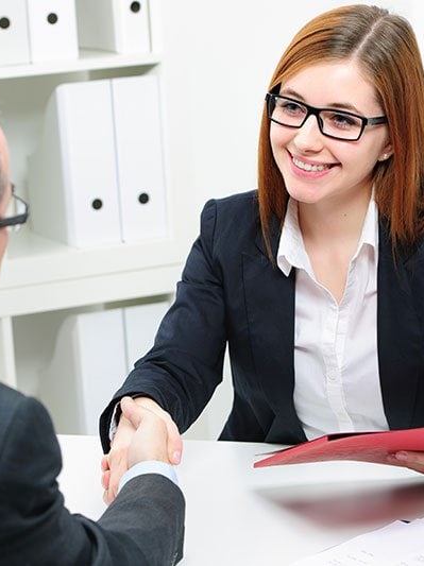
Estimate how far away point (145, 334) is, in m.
3.043
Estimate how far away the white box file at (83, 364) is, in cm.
302.5
